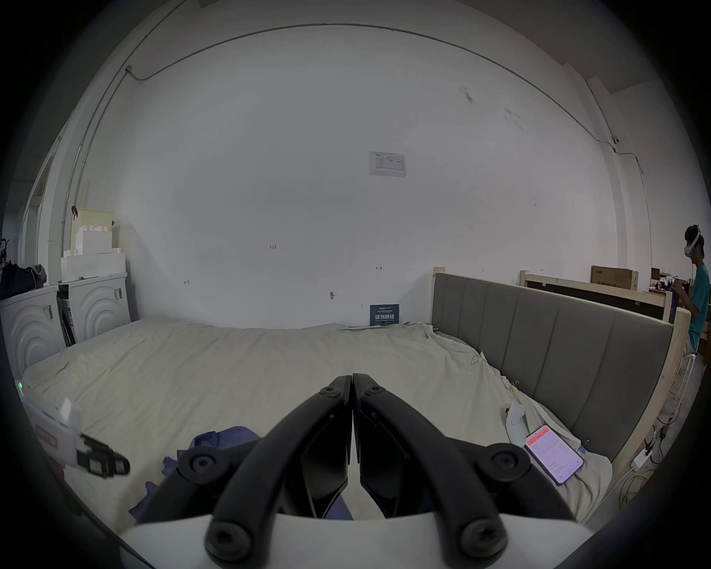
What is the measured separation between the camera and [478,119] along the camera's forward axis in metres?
1.137

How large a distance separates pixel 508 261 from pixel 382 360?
1.267 m

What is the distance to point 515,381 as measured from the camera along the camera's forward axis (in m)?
0.467

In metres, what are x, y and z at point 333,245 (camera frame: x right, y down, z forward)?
(-0.128, -0.225, 1.172)

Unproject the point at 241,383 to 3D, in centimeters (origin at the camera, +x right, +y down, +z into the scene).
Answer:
(-36.1, 31.0, 55.6)

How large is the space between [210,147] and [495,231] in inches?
81.22

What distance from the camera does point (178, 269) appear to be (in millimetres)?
1082

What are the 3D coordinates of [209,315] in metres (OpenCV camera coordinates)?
(-0.948, 0.195, 1.138)

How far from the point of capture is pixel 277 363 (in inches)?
28.05

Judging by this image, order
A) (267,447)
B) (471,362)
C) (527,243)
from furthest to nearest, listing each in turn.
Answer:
1. (527,243)
2. (471,362)
3. (267,447)

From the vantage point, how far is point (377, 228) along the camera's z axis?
118.5 cm

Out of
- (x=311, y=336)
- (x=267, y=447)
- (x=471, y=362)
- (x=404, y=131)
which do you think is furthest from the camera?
(x=404, y=131)

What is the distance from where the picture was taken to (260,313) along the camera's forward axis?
3.845 ft

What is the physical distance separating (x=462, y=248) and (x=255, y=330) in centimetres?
135.0

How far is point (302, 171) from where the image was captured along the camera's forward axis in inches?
43.19

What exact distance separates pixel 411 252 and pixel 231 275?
1.100 meters

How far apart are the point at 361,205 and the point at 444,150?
2.359 feet

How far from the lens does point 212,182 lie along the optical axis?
1037 millimetres

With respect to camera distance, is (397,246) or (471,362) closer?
(471,362)

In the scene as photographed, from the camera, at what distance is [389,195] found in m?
1.166

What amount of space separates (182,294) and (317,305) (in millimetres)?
958

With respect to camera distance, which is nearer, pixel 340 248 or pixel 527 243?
pixel 340 248

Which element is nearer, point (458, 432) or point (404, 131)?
point (458, 432)
